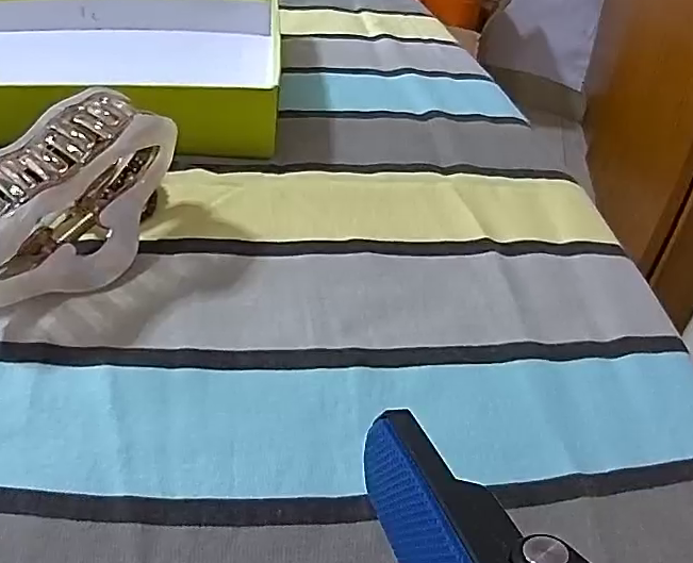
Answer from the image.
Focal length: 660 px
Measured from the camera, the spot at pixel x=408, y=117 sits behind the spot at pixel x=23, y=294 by 13.4 centimetres.
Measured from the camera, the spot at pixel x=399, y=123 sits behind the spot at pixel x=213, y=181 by 5.7 centimetres.
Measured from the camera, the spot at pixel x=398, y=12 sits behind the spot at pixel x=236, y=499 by 28.4 centimetres.
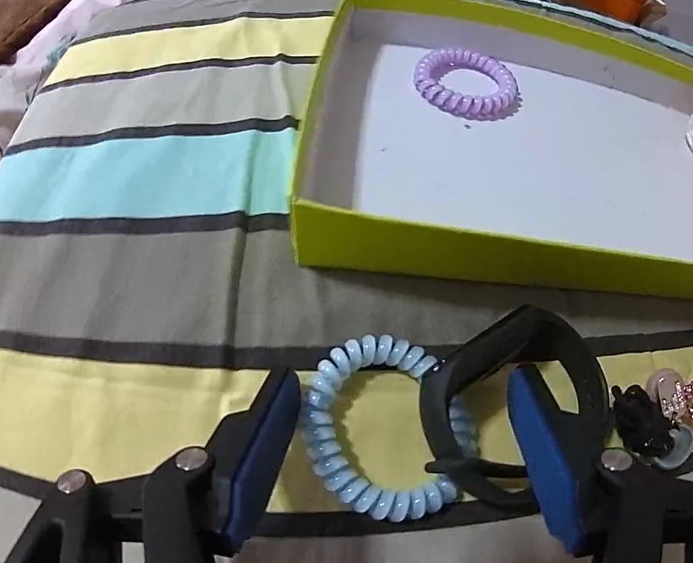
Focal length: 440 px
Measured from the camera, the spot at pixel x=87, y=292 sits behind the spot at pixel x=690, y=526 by 8.7 centimetres.
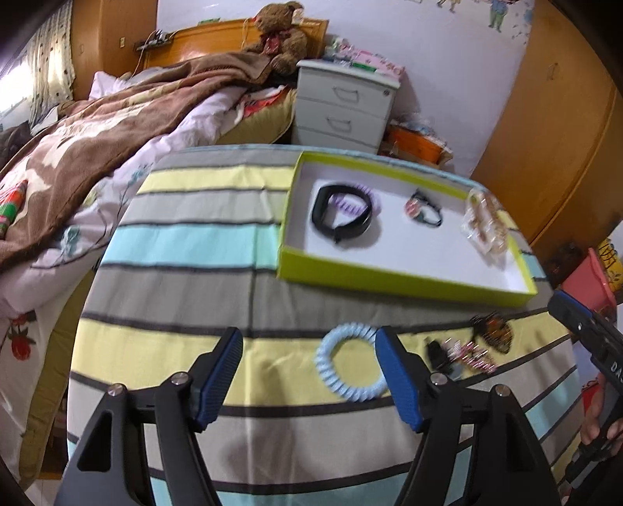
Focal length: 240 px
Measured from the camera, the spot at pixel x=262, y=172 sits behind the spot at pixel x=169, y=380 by 19.0 centimetres.
